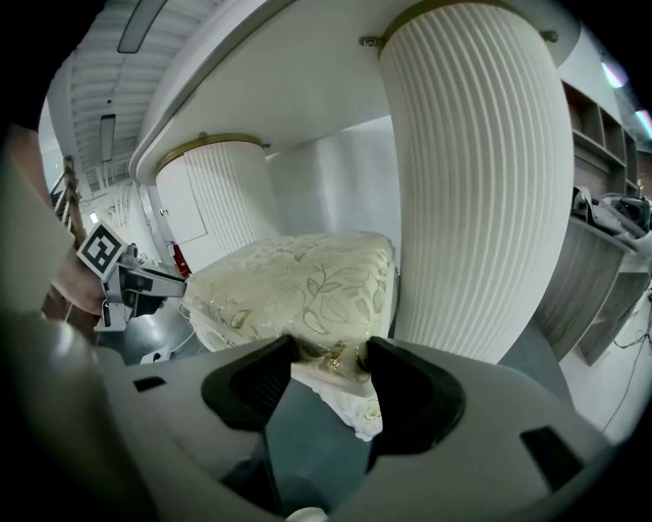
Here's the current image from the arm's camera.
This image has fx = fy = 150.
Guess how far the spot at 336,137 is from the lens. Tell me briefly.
Maybe 51 cm.
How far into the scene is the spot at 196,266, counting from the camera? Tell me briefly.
Close to 41 cm.
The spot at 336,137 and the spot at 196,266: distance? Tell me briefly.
Close to 69 cm.
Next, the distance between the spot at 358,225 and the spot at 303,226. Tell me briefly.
About 27 cm, straight-line.
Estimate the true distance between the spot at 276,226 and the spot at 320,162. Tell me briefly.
Approximately 33 cm.
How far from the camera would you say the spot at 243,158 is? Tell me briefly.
The camera is 37 cm from the spot at 243,158.
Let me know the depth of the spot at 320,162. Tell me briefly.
Around 57 cm.
